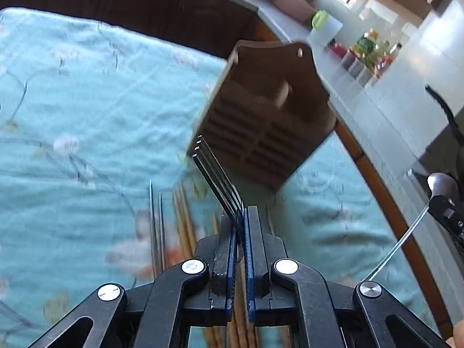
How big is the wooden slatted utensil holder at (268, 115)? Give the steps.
Actual size: about 18.7 cm
Edge pixels: (244, 175), (302, 43)
Apparent size = sqrt((302 - 244)^2 + (175 - 43)^2) = 144 px
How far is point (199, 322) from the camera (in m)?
0.06
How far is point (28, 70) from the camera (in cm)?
29.0
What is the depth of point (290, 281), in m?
0.07
